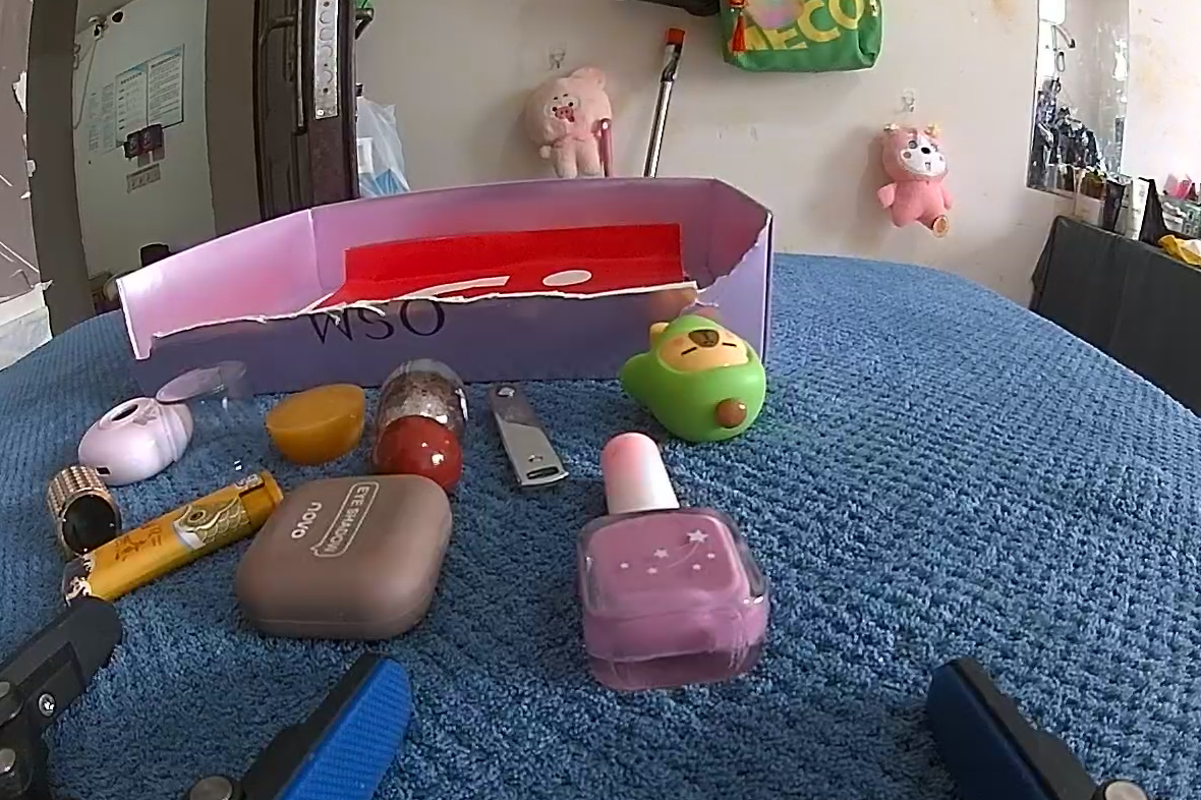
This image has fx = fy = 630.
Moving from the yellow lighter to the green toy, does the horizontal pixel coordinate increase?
yes
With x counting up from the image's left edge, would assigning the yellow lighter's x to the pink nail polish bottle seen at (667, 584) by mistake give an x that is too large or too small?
too small
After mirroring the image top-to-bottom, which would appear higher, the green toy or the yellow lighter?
the yellow lighter
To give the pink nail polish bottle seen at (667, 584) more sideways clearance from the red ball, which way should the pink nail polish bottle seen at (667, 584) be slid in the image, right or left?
right
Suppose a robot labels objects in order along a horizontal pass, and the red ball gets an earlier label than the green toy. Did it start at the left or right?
left
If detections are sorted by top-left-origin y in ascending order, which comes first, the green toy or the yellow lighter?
the green toy
